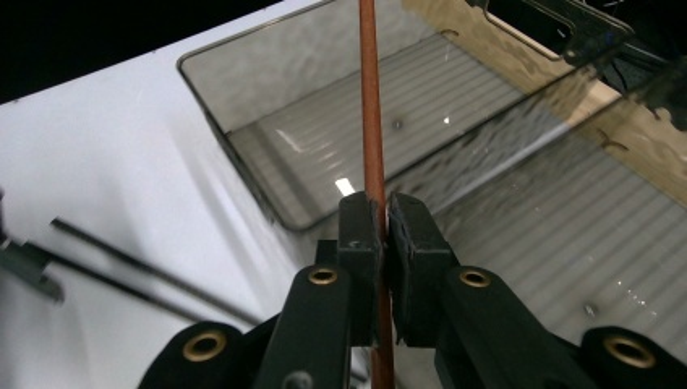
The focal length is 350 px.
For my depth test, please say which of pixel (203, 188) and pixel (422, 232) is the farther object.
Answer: Pixel (203, 188)
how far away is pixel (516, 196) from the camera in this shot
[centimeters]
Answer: Approx. 24.0 centimeters
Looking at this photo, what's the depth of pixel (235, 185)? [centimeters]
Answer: Approx. 26.4 centimeters
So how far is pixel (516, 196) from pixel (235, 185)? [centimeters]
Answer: Approx. 20.0 centimeters
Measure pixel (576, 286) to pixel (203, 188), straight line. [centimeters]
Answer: Approx. 25.9 centimeters
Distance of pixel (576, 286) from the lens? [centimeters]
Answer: Approx. 21.3 centimeters
